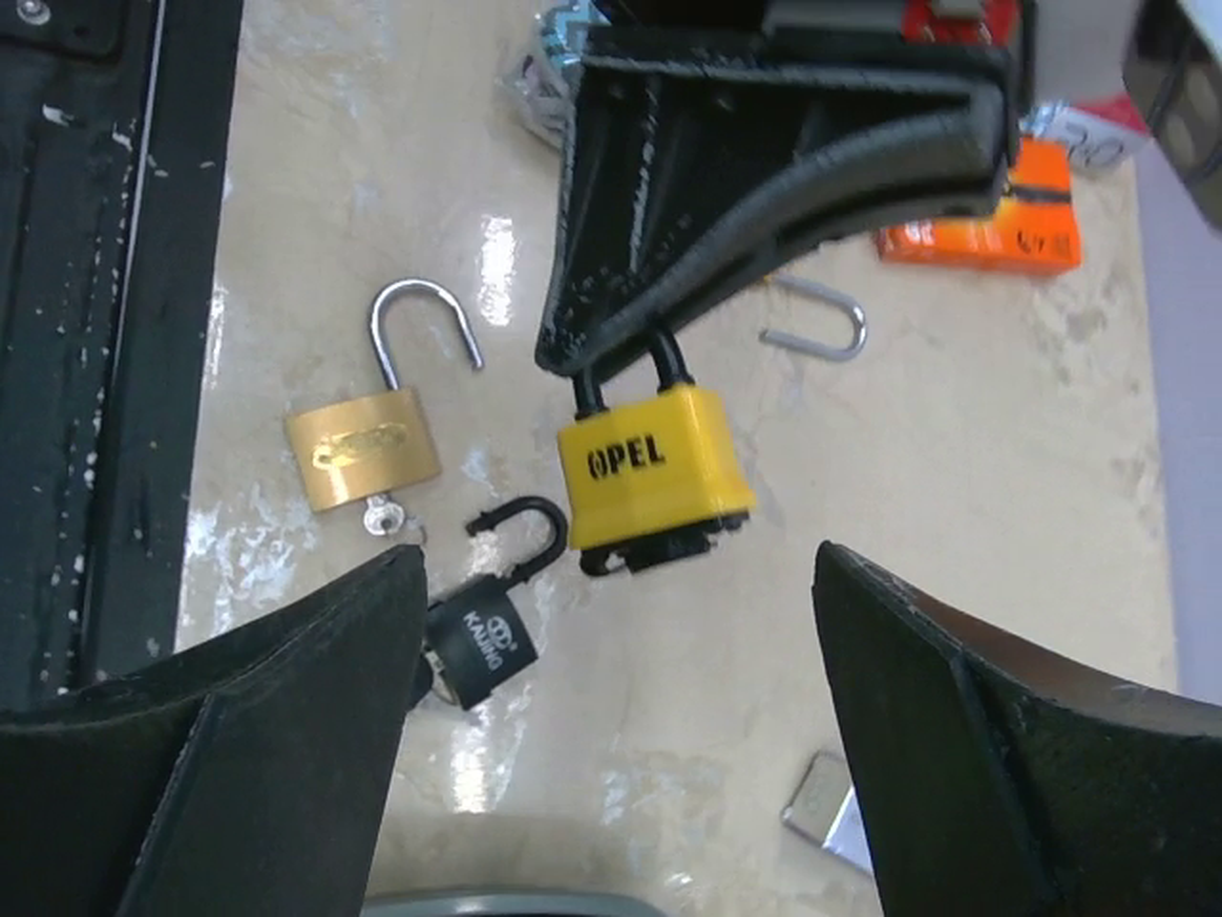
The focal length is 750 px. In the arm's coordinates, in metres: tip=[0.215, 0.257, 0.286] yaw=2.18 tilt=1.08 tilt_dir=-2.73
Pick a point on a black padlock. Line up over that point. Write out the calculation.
Black padlock: at (478, 639)
Spot straight below the gripper: (443, 584)
Gap right in the picture ≈ 0.016 m
Gap up in the picture ≈ -0.028 m
Picture right, in the arm's axes = (cos(yaw), sin(yaw)) = (cos(2.18), sin(2.18)) = (-0.572, 0.820)
Picture up, in the arm's axes = (-sin(yaw), cos(yaw)) = (-0.820, -0.572)
Move = gap right × picture right + gap up × picture up = 0.016 × (-0.572, 0.820) + (-0.028) × (-0.820, -0.572) = (0.014, 0.029) m
New position = tip + move = (0.215, 0.257) + (0.014, 0.029) = (0.229, 0.286) m
Distance to move = √(0.014² + 0.029²) = 0.032 m
Already lined up (within 0.02 m)? 0.032 ≥ 0.02, so no
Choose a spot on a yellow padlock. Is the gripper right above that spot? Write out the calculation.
Yellow padlock: at (655, 482)
Spot straight below the gripper: (443, 584)
Gap right in the picture ≈ 0.021 m
Gap up in the picture ≈ 0.021 m
Picture right, in the arm's axes = (cos(yaw), sin(yaw)) = (cos(2.18), sin(2.18)) = (-0.572, 0.820)
Picture up, in the arm's axes = (-sin(yaw), cos(yaw)) = (-0.820, -0.572)
Move = gap right × picture right + gap up × picture up = 0.021 × (-0.572, 0.820) + 0.021 × (-0.820, -0.572) = (-0.029, 0.005) m
New position = tip + move = (0.215, 0.257) + (-0.029, 0.005) = (0.186, 0.262) m
Distance to move = √((-0.029)² + 0.005²) = 0.029 m
Lined up (within 0.02 m)? 0.029 ≥ 0.02, so no
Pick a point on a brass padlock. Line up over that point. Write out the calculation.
Brass padlock: at (363, 447)
Spot straight below the gripper: (443, 584)
Gap right in the picture ≈ -0.045 m
Gap up in the picture ≈ 0.068 m
Picture right, in the arm's axes = (cos(yaw), sin(yaw)) = (cos(2.18), sin(2.18)) = (-0.572, 0.820)
Picture up, in the arm's axes = (-sin(yaw), cos(yaw)) = (-0.820, -0.572)
Move = gap right × picture right + gap up × picture up = -0.045 × (-0.572, 0.820) + 0.068 × (-0.820, -0.572) = (-0.030, -0.076) m
New position = tip + move = (0.215, 0.257) + (-0.030, -0.076) = (0.185, 0.181) m
Distance to move = √((-0.030)² + (-0.076)²) = 0.082 m
Already lined up (within 0.02 m)? 0.082 ≥ 0.02, so no
